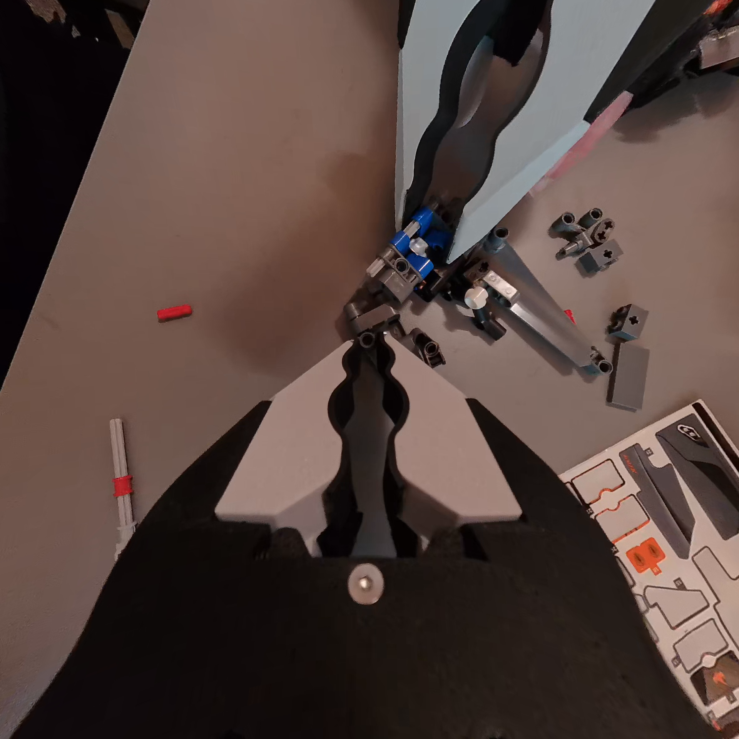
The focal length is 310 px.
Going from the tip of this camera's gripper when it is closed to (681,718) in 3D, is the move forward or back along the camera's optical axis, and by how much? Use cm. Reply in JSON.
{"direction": "back", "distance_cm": 11.2}

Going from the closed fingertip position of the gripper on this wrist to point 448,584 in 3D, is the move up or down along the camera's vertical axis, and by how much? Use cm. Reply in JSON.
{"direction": "down", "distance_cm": 4.9}

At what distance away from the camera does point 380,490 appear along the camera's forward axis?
151 mm

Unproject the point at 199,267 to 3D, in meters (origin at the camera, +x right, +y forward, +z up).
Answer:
(-0.089, 0.161, 0.053)

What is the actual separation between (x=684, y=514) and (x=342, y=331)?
19.0 centimetres

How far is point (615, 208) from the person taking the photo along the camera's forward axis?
17.3cm

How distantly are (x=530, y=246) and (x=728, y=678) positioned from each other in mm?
218

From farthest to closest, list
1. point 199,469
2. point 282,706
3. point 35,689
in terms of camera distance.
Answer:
point 35,689 → point 199,469 → point 282,706

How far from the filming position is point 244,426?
84mm

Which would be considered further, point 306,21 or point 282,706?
point 306,21

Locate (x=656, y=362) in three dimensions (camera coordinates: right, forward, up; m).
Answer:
(0.151, 0.163, 0.004)

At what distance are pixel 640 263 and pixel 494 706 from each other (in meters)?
0.212

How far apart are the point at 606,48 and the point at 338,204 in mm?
116

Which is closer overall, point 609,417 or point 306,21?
point 609,417

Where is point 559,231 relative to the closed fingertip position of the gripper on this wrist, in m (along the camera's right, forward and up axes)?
(0.103, 0.017, 0.060)

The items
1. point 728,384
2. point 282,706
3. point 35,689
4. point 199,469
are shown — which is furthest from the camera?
point 728,384

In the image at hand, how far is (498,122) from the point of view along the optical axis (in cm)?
17.7

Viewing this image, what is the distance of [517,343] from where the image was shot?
0.532 feet

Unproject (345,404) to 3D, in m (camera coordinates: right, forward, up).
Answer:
(-0.008, 0.103, -0.012)

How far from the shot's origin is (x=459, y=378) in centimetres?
15.9

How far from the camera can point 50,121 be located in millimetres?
252

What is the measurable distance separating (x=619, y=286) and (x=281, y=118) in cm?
20.7

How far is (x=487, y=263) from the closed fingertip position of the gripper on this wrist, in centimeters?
6.9

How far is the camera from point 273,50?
0.177 metres

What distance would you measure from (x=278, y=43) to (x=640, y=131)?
0.704ft

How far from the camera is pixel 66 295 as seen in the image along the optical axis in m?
0.157

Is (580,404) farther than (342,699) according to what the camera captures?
Yes
